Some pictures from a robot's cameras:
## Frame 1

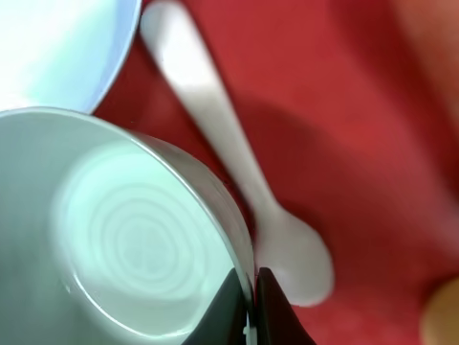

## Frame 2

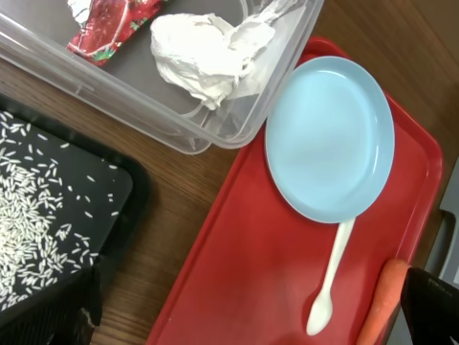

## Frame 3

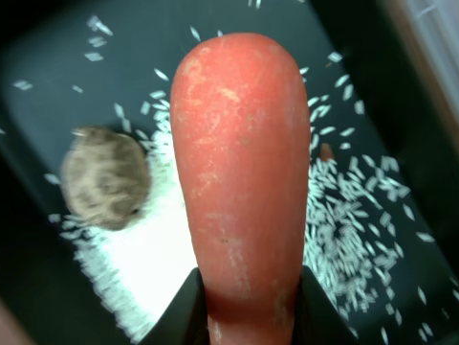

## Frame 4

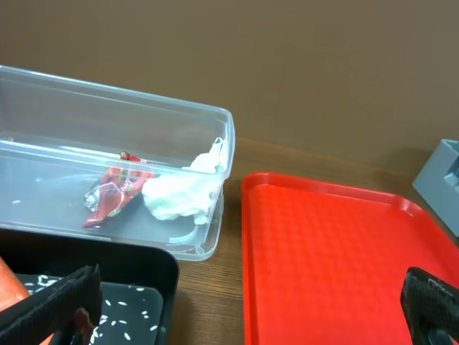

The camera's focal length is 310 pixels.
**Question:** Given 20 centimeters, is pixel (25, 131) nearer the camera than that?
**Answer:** no

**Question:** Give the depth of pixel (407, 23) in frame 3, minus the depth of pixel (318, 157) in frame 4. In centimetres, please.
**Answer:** -47.1 centimeters

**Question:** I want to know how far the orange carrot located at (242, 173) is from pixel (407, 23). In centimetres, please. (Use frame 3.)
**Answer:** 12.5 centimeters

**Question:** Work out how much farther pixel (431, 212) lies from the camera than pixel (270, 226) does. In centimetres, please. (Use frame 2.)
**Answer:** 10.6 centimeters

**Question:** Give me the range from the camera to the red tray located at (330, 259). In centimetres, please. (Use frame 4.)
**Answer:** 35.7 centimeters

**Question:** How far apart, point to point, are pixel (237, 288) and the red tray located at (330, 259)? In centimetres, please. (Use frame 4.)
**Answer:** 12.3 centimeters

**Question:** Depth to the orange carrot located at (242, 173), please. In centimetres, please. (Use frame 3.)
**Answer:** 6.4 centimeters

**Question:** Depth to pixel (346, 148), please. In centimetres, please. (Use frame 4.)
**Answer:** 61.8 centimeters

